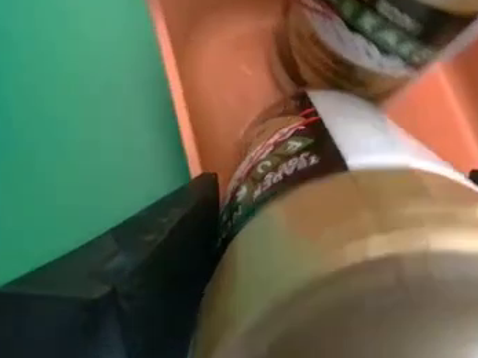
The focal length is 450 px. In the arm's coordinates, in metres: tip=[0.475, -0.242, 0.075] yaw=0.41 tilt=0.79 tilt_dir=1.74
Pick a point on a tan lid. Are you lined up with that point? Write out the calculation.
Tan lid: at (409, 274)
Spot straight below the gripper: (341, 199)
Offset right in the image ≈ -0.009 m, after correcting for the viewing angle (in raw pixels, the point is right of the landing spot)
Offset up in the image ≈ -0.021 m
Image right, in the arm's axes = (cos(yaw), sin(yaw)) = (cos(0.41), sin(0.41)) = (0.917, 0.399)
Image up, in the arm's axes = (-sin(yaw), cos(yaw)) = (-0.399, 0.917)
Move = offset right × image right + offset up × image up = -0.009 × (0.917, 0.399) + (-0.021) × (-0.399, 0.917) = (0.000, -0.023) m
New position = tip + move = (0.475, -0.242) + (0.000, -0.023) = (0.475, -0.265) m
Length of the move = √(0.000² + (-0.023)²) = 0.023 m
Lined up (within 0.02 m)? 0.023 ≥ 0.02, so no
